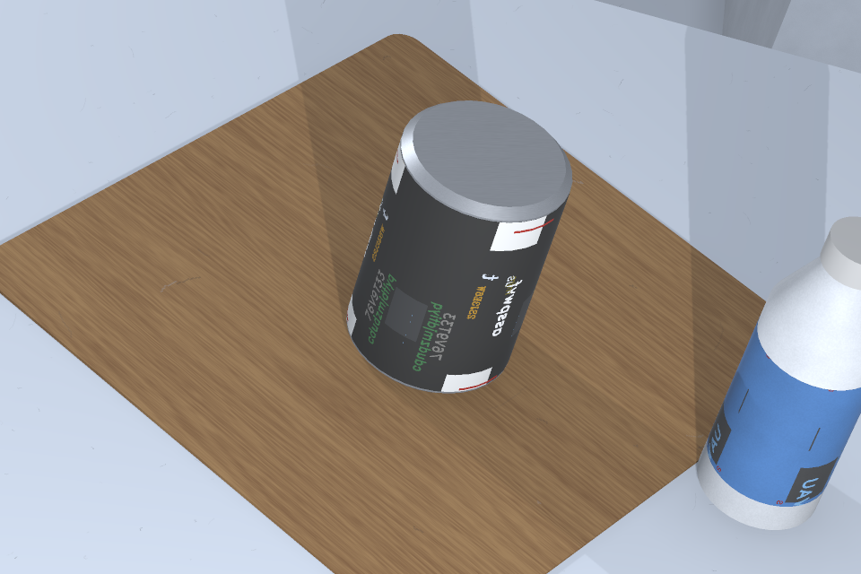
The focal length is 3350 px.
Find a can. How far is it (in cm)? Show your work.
Position in the image: (457, 246)
Edge pixels: (411, 386), (504, 106)
Span in the image = sqrt((504 - 411)^2 + (386 - 106)^2) = 295 px
Real span ≈ 12.7 cm
Distance = focal length * real span / span in the image = 3350 * 12.7 / 295 = 144.2 cm
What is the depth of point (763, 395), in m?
1.390
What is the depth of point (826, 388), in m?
1.375
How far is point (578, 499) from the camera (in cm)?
141.8
